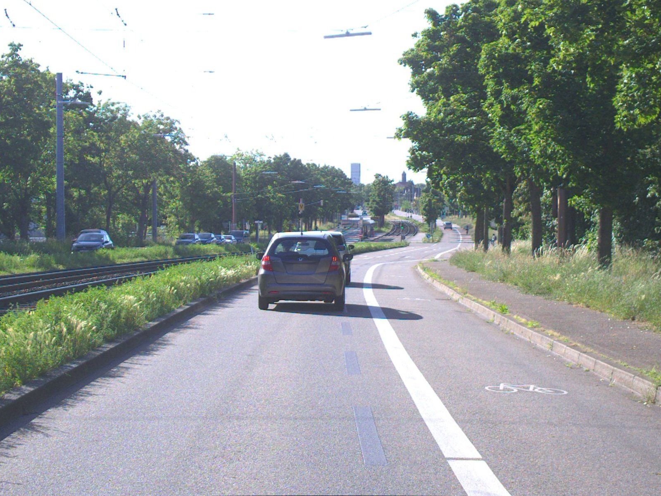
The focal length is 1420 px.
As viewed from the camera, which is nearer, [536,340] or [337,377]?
[337,377]

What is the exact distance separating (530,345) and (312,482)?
12.0 metres

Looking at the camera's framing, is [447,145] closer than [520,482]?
No

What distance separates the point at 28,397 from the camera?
37.1ft

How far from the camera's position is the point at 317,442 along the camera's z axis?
10228 millimetres

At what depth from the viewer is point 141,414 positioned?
11.4 metres

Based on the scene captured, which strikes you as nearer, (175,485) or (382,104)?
(175,485)

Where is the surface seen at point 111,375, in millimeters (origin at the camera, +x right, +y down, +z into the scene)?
(-2261, 1305, 14629)

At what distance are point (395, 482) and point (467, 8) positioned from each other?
34017mm

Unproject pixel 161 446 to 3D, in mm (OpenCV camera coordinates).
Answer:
(-1168, 1362, 9766)

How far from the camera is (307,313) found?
2592cm

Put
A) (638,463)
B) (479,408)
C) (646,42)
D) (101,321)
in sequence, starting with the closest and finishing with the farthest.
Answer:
(638,463) < (479,408) < (101,321) < (646,42)

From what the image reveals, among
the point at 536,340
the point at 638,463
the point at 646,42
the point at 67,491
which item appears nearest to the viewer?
the point at 67,491

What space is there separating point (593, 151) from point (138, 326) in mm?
13778

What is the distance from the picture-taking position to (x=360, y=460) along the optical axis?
9.26 meters

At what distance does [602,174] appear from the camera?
98.6ft

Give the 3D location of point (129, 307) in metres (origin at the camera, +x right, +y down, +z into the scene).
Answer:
(-2.61, 0.77, 18.37)

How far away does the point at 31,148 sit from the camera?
63.7m

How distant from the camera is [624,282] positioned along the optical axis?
27239mm

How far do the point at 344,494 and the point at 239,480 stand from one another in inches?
29.1

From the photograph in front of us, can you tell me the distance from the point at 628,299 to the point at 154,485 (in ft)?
54.1

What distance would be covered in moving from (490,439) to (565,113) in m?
20.1

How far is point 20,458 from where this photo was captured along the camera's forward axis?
9.31 metres
